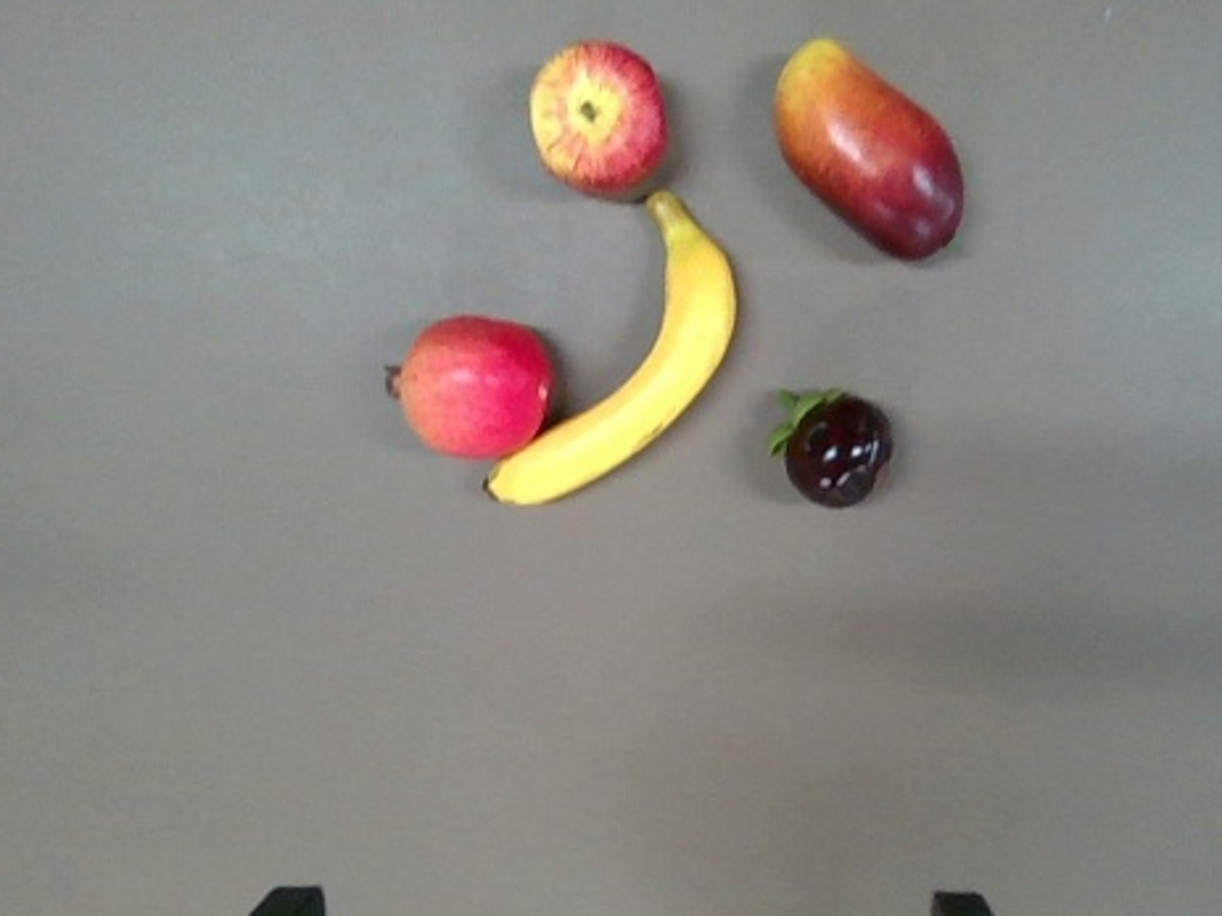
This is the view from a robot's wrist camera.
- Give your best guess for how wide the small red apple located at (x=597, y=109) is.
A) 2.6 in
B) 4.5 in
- A
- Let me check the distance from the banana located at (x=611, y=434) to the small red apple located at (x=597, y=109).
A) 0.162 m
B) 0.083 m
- A
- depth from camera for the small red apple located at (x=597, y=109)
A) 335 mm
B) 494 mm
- B
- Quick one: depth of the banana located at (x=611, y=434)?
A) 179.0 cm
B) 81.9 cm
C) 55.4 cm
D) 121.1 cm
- C
